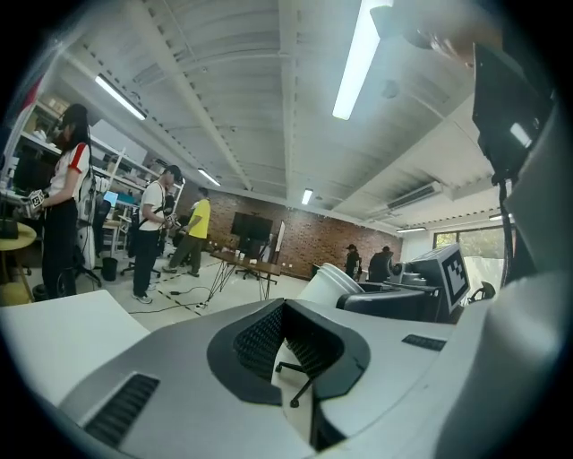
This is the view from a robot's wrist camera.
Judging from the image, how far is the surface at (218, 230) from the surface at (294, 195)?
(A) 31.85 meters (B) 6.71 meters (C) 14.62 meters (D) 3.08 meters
(D) 3.08 meters
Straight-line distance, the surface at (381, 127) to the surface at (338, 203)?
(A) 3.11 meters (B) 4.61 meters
(A) 3.11 meters
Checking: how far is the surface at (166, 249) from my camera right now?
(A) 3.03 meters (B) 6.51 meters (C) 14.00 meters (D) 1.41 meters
(A) 3.03 meters
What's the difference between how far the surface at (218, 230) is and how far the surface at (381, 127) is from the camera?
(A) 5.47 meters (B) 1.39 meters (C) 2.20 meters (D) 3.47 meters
(D) 3.47 meters
